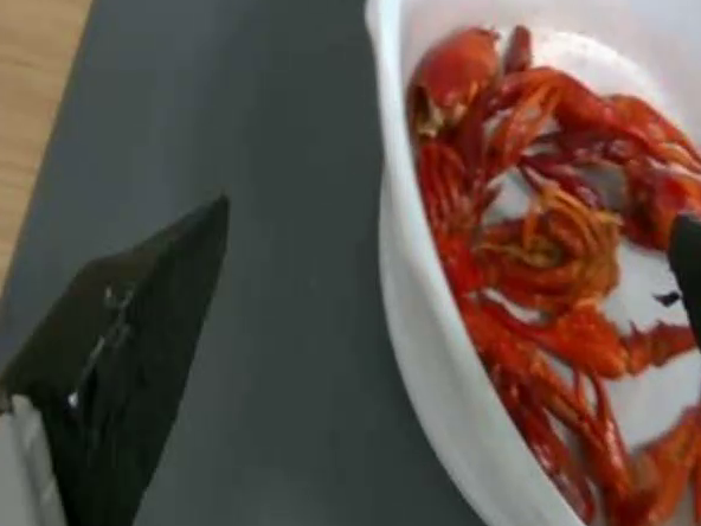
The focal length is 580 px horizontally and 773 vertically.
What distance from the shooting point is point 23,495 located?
71mm

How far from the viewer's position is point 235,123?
24.6 cm

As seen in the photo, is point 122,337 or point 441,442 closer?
point 122,337

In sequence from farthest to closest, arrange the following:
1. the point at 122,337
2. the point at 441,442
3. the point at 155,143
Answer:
1. the point at 155,143
2. the point at 441,442
3. the point at 122,337

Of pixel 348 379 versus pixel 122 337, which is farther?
pixel 348 379

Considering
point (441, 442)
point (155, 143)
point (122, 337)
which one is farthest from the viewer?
point (155, 143)

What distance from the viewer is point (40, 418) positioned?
0.261ft

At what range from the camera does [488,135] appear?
0.725 ft

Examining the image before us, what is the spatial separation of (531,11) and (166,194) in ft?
0.538

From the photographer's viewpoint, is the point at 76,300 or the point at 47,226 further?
the point at 47,226

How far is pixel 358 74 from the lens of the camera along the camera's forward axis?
26.4cm

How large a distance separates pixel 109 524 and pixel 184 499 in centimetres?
12.0

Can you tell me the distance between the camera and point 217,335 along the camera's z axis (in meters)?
0.220

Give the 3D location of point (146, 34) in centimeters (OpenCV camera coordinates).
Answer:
(-8.6, -7.3, 24.9)

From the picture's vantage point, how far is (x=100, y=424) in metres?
0.085

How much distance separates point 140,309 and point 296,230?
0.468 feet

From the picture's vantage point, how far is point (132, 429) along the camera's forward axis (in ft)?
0.311

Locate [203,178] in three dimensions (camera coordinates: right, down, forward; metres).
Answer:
(-0.058, -0.026, 0.236)

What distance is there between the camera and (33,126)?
0.230 meters

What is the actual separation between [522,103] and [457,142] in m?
0.034

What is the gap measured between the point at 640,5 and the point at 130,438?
241 millimetres

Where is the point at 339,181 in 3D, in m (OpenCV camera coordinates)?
(-0.004, -0.026, 0.246)

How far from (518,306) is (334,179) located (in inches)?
3.40
